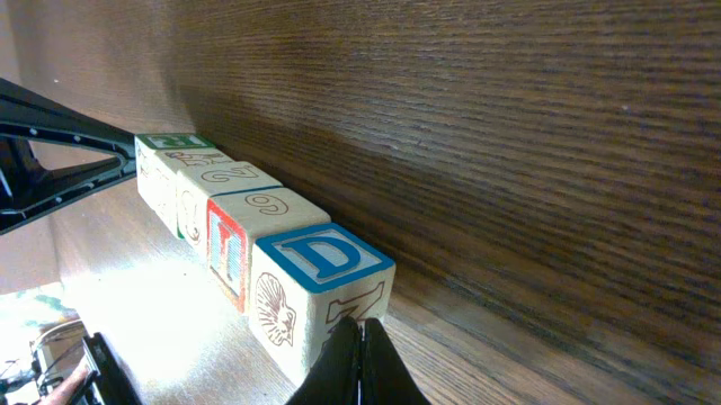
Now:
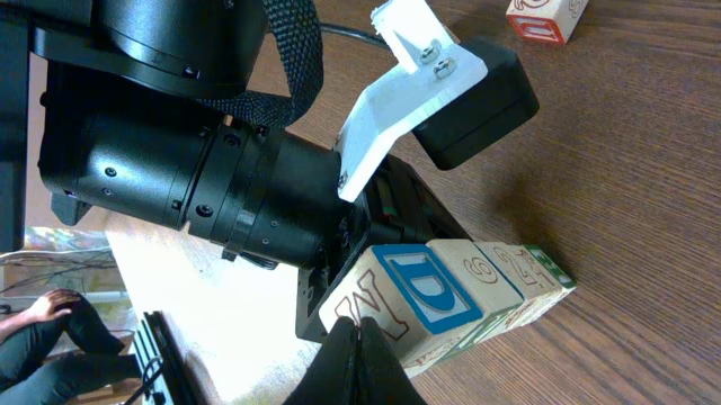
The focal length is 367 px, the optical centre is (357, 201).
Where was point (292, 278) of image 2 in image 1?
[129, 252]
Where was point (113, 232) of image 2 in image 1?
[64, 278]
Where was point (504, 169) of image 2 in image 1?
[172, 55]
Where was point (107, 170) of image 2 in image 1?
out of view
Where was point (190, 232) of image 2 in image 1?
out of view
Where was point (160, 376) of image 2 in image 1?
[96, 387]
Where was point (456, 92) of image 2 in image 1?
out of view
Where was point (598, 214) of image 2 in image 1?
[220, 56]
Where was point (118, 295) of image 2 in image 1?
hidden
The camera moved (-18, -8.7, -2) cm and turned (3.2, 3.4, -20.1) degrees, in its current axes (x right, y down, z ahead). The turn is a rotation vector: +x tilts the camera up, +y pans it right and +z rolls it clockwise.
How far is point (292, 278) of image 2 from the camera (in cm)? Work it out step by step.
In image 1: (129, 252)
Lens distortion: small
Without the rotation = (129, 252) rotated by (-3.2, -3.4, 20.1) degrees = (90, 186)
Shift in x = 90 - 292 = -202 px
Pixels from centre = 90 - 357 = -267 px
Depth = (focal length * move right - pixels from centre * move ahead) / shift = (367 * (-18) - (-267) * (-2)) / (-202) = (-6606 - 534) / (-202) = -7140 / (-202) = 35.3 cm
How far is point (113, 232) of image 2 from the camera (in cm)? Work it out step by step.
In image 1: (64, 278)
Lens distortion: small
Without the rotation = (64, 278) rotated by (-3.2, -3.4, 20.1) degrees = (12, 188)
Shift in x = 12 - 113 = -101 px
Pixels from centre = 12 - 357 = -345 px
Depth = (focal length * move right - pixels from centre * move ahead) / shift = (367 * (-18) - (-345) * (-2)) / (-101) = (-6606 - 690) / (-101) = -7296 / (-101) = 72.2 cm
